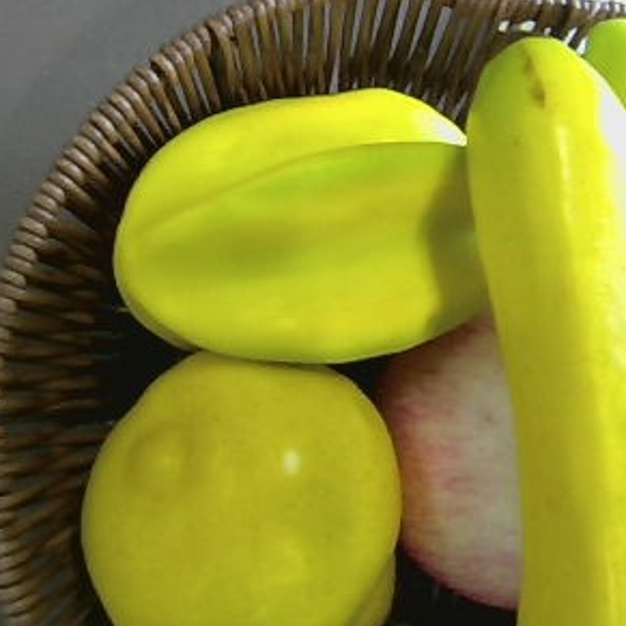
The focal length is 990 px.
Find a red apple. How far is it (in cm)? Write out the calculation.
Location: (442, 390)
Edges: (433, 341), (479, 600)
Size in the image = √((479 - 433)² + (600 - 341)²) = 263 px
Actual size ≈ 6.3 cm
Depth = focal length × actual size / size in the image = 990 × 6.3 / 263 = 23.7 cm
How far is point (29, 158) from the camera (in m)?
0.28
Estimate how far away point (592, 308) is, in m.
0.20
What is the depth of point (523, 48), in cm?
21.8
